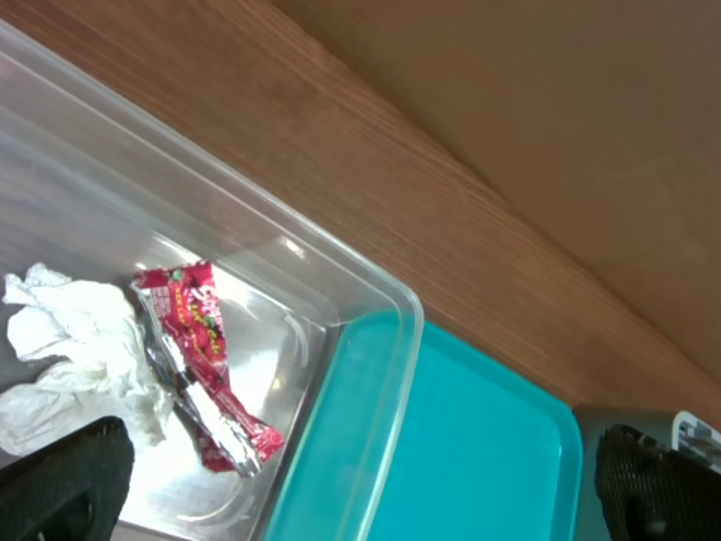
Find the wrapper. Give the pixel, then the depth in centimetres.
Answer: 205,361, 29cm
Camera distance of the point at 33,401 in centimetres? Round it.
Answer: 25cm
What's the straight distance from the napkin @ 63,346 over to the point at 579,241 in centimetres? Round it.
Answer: 51cm
